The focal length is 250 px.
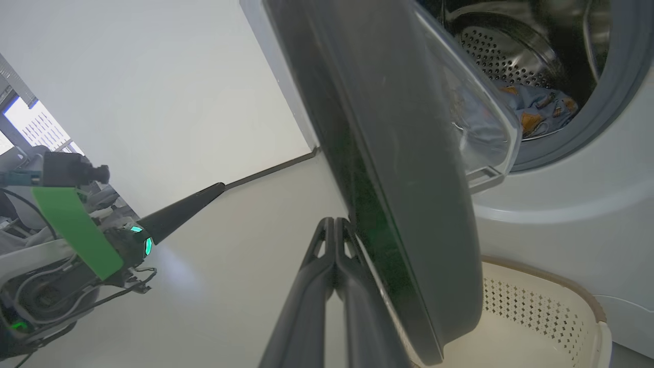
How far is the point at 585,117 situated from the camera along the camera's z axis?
24.2 cm

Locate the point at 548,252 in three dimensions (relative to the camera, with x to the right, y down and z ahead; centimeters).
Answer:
(31.2, 9.9, 34.0)

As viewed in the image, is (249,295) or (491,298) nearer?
(491,298)

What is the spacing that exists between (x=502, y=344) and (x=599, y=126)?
0.366 meters

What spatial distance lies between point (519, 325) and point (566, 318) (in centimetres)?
8.2

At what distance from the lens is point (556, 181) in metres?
0.297

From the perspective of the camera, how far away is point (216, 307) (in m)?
0.733

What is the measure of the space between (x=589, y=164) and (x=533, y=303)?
0.249 metres

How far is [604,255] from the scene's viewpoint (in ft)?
0.934

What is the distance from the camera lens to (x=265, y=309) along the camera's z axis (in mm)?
656

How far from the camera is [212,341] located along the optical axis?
2.076 ft

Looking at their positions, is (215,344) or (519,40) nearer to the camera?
(519,40)

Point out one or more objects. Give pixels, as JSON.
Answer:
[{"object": "plain white wall", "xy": [154, 76]}]

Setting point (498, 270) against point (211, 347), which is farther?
point (211, 347)

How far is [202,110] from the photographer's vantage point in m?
1.155

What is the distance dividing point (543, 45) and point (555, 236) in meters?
0.393

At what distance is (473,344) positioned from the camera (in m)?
0.419

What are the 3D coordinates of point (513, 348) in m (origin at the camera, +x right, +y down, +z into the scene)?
(0.303, 0.270, 0.389)
